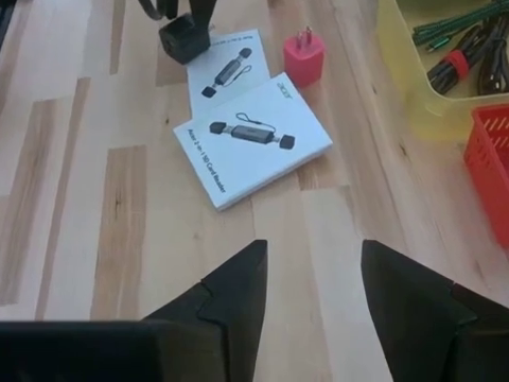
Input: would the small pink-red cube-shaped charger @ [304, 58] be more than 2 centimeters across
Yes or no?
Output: Yes.
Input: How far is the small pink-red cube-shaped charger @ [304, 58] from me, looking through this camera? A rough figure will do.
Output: 0.33 meters.
